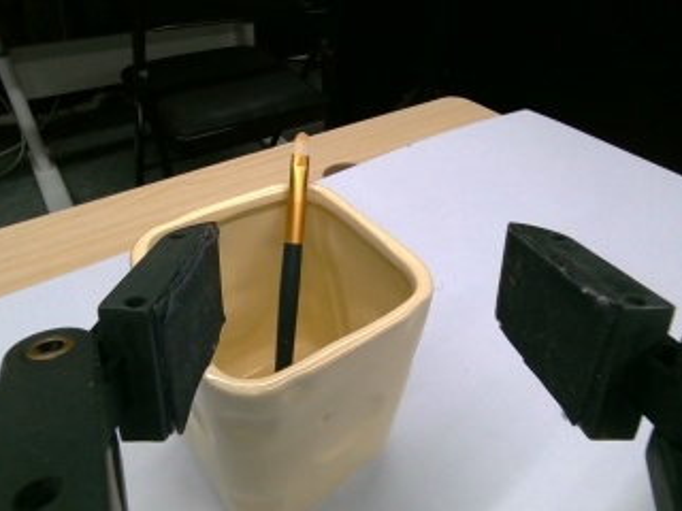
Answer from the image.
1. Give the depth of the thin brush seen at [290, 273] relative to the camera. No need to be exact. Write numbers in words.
one hundred eighty-two millimetres
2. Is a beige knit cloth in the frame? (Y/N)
N
